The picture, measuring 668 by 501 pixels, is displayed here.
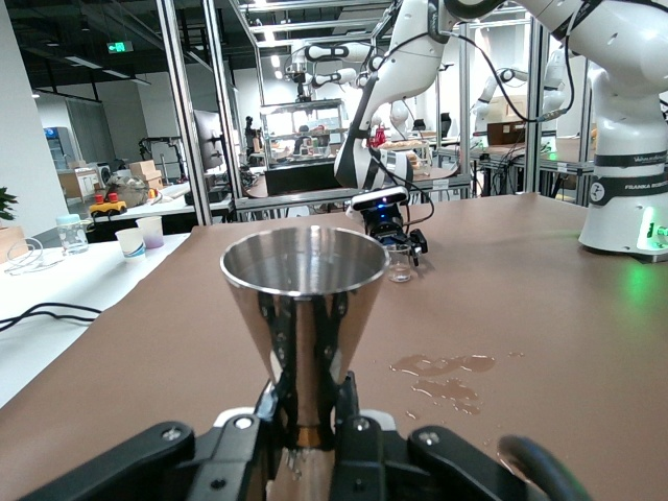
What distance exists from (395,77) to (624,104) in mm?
422

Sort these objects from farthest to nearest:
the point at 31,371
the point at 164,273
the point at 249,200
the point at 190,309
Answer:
the point at 249,200
the point at 164,273
the point at 190,309
the point at 31,371

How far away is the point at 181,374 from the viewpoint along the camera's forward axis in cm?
51.3

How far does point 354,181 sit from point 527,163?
2.739ft

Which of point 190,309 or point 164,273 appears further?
point 164,273

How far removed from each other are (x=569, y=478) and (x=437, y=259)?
1.848 feet

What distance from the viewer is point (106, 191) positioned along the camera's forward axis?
2008 millimetres

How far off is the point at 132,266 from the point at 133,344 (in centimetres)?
50.1

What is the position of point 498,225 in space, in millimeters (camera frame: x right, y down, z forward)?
(423, -76, 1060)

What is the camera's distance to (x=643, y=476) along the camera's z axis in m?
0.313

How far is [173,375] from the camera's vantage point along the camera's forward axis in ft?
1.680

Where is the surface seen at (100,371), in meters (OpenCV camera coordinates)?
(-0.316, 0.155, 0.536)

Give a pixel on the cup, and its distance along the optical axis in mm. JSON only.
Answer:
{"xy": [304, 303], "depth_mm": 99}

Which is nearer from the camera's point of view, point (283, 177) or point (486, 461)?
point (486, 461)

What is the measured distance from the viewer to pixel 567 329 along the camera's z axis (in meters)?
0.533

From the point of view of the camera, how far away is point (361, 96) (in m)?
0.850

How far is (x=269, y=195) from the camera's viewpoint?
6.562ft

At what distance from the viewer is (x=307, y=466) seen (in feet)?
0.438
